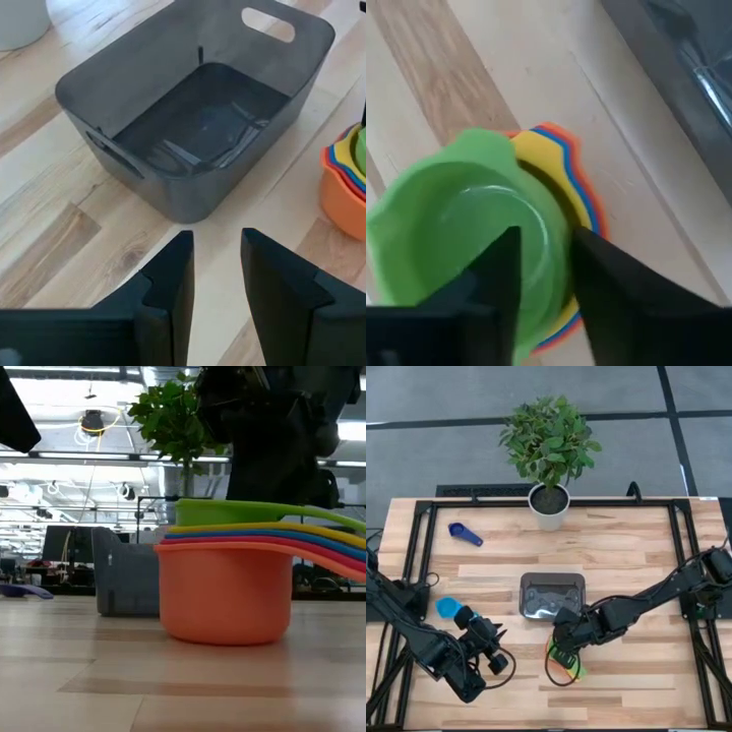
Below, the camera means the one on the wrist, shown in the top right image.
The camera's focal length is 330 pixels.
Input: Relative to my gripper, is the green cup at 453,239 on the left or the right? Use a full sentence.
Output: In this image, the green cup at 453,239 sits on the gripper's left.
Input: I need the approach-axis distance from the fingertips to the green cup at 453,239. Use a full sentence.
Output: The forward distance from the fingertips along the approach axis to the green cup at 453,239 is 0.6 in.
